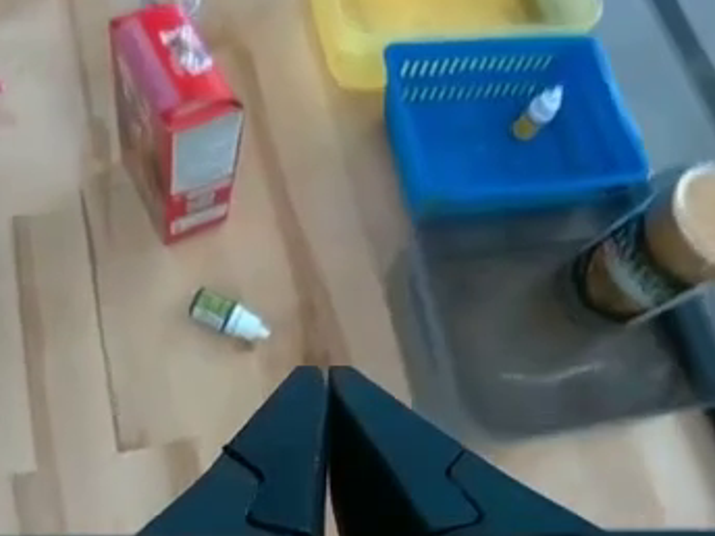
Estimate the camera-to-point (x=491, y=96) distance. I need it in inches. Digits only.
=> 19.8
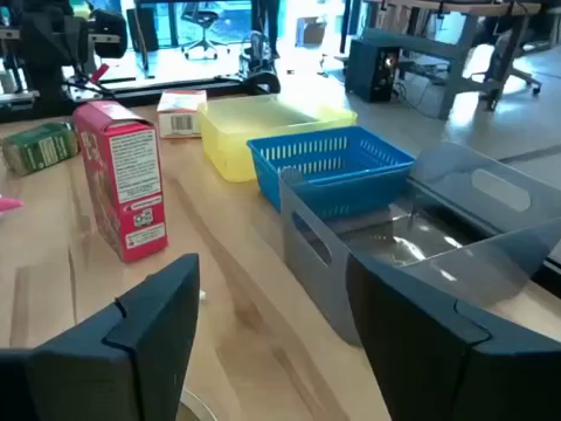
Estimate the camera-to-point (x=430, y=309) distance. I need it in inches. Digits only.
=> 2.9
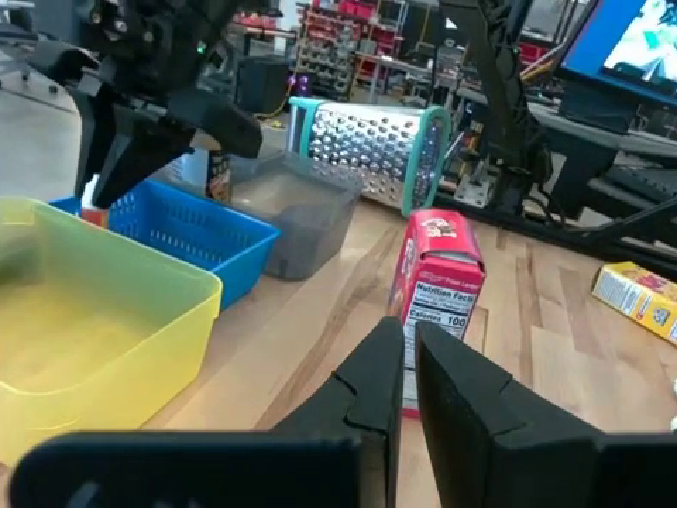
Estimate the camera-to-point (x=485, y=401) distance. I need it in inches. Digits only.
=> 2.6
